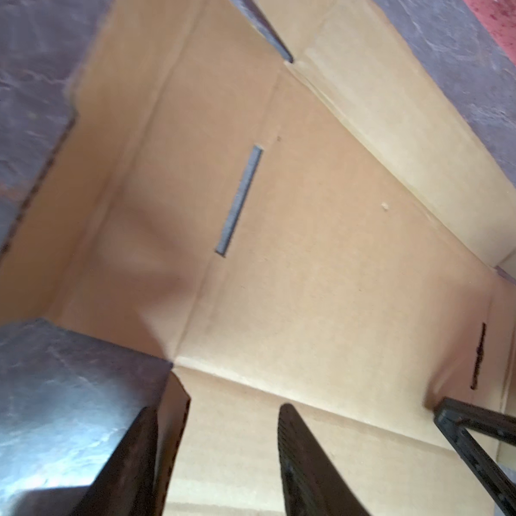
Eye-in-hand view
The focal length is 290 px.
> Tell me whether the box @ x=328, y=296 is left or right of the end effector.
right
